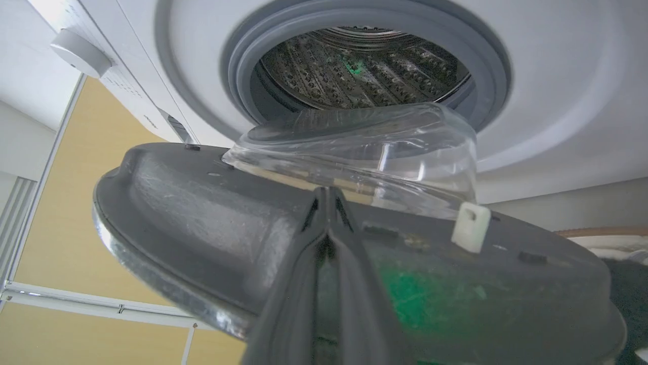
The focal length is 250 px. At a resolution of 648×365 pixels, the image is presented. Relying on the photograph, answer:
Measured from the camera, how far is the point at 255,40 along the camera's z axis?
21.7 centimetres

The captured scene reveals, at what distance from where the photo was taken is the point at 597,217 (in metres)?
0.414

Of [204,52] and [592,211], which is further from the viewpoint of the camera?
[592,211]

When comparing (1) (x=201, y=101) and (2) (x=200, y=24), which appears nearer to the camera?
(2) (x=200, y=24)

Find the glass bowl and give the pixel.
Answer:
[364,147]

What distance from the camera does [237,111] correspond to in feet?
1.084

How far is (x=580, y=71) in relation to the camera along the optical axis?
0.633 ft

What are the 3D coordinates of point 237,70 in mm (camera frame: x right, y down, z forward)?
(-87, -113, 253)

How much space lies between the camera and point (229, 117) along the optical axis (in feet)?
1.143

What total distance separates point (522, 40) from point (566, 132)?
0.157 m

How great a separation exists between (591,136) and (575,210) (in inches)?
10.57

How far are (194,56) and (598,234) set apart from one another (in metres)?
0.532

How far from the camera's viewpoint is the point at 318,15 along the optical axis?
18.8cm

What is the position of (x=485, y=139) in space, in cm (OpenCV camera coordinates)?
(21.4, -5.5, 32.4)

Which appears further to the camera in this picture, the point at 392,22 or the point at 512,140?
the point at 512,140

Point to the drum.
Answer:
[355,71]

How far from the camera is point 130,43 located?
23.9cm

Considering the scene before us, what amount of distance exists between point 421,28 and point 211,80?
8.64 inches

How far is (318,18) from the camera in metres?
0.190
